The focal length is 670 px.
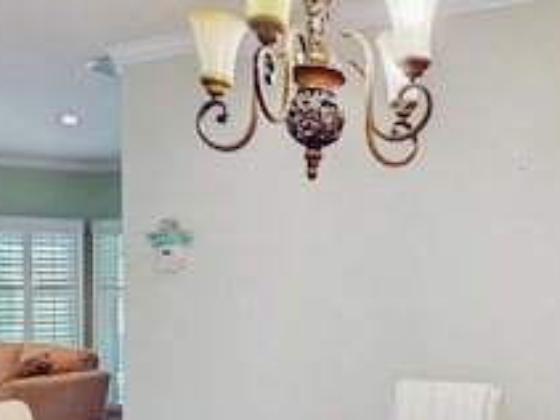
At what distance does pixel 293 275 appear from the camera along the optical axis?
359 cm

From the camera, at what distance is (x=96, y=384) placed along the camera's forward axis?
638cm

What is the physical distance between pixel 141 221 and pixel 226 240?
0.61 meters

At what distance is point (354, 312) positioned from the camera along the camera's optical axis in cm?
335

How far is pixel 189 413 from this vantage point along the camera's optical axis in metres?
3.86

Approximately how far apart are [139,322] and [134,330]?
6 cm

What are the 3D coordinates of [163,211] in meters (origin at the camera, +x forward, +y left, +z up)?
(4.11, 0.61, -0.03)

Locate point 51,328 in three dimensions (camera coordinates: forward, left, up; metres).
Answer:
(8.11, 2.41, -1.36)

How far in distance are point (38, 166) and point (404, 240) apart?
5917 mm

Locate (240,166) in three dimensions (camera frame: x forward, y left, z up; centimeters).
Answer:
(383, 17, 22)

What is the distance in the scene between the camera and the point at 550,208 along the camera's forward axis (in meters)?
2.87

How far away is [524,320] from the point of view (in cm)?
287

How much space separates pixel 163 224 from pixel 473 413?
2.26m

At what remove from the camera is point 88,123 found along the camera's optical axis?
6370 mm

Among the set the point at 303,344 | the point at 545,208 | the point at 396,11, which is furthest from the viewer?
the point at 303,344

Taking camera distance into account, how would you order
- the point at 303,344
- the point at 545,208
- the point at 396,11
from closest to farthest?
the point at 396,11 → the point at 545,208 → the point at 303,344

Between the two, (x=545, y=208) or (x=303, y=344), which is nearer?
(x=545, y=208)

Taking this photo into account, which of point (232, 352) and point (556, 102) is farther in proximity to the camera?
point (232, 352)

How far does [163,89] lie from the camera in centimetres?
420

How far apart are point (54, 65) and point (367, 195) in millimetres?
2414

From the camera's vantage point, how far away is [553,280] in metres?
2.82

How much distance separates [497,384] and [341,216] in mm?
1153

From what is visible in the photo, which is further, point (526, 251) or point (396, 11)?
point (526, 251)
